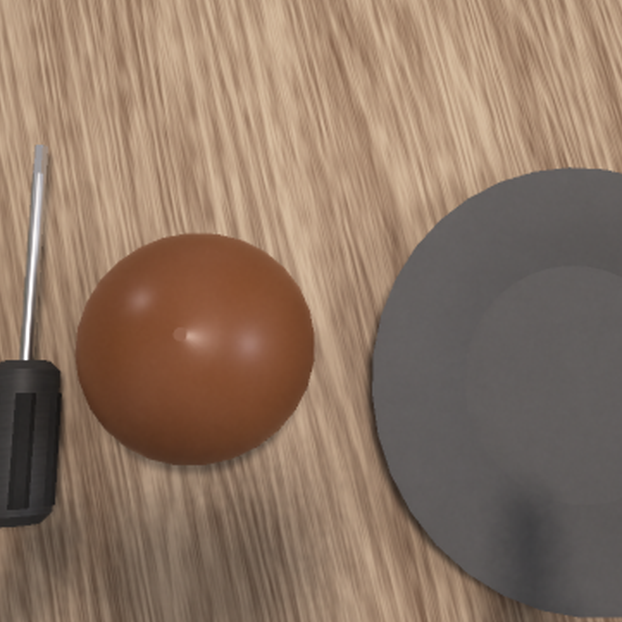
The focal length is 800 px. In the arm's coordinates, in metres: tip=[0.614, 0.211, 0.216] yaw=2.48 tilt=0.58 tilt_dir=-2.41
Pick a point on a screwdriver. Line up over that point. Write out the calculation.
Screwdriver: pixel (23, 404)
Spot straight below the gripper: (330, 459)
Error right in the picture ≈ -0.090 m
Error up in the picture ≈ 0.018 m
Picture right, in the arm's axes = (cos(yaw), sin(yaw)) = (cos(2.48), sin(2.48)) = (-0.789, 0.614)
Picture up, in the arm's axes = (-sin(yaw), cos(yaw)) = (-0.614, -0.789)
Move = error right × picture right + error up × picture up = -0.090 × (-0.789, 0.614) + 0.018 × (-0.614, -0.789) = (0.060, -0.069) m
New position = tip + move = (0.614, 0.211) + (0.060, -0.069) = (0.674, 0.142) m
Length of the move = √(0.060² + (-0.069)²) = 0.091 m
Lined up before moving (within 0.02 m)? 0.091 ≥ 0.02, so no
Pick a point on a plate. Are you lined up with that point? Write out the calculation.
Plate: pixel (581, 388)
Spot straight below the gripper: (330, 459)
Error right in the picture ≈ 0.085 m
Error up in the picture ≈ 0.022 m
Picture right, in the arm's axes = (cos(yaw), sin(yaw)) = (cos(2.48), sin(2.48)) = (-0.789, 0.614)
Picture up, in the arm's axes = (-sin(yaw), cos(yaw)) = (-0.614, -0.789)
Move = error right × picture right + error up × picture up = 0.085 × (-0.789, 0.614) + 0.022 × (-0.614, -0.789) = (-0.081, 0.035) m
New position = tip + move = (0.614, 0.211) + (-0.081, 0.035) = (0.533, 0.246) m
Length of the move = √((-0.081)² + 0.035²) = 0.088 m
Lined up (within 0.02 m)? 0.088 ≥ 0.02, so no
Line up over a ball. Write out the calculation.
Ball: pixel (195, 348)
Spot straight below the gripper: (330, 459)
Error right in the picture ≈ -0.035 m
Error up in the picture ≈ 0.030 m
Picture right, in the arm's axes = (cos(yaw), sin(yaw)) = (cos(2.48), sin(2.48)) = (-0.789, 0.614)
Picture up, in the arm's axes = (-sin(yaw), cos(yaw)) = (-0.614, -0.789)
Move = error right × picture right + error up × picture up = -0.035 × (-0.789, 0.614) + 0.030 × (-0.614, -0.789) = (0.009, -0.045) m
New position = tip + move = (0.614, 0.211) + (0.009, -0.045) = (0.623, 0.166) m
Length of the move = √(0.009² + (-0.045)²) = 0.046 m
Lined up before moving (within 0.02 m)? 0.046 ≥ 0.02, so no
